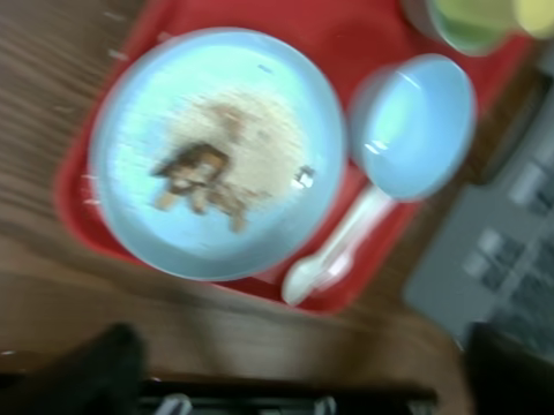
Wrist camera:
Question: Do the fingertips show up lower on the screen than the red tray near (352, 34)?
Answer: yes

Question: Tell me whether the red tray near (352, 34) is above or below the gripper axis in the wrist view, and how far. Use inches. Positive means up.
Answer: +2.6

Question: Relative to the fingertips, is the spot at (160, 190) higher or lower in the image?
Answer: higher

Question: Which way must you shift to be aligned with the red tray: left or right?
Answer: right

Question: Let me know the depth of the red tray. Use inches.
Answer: 11.5

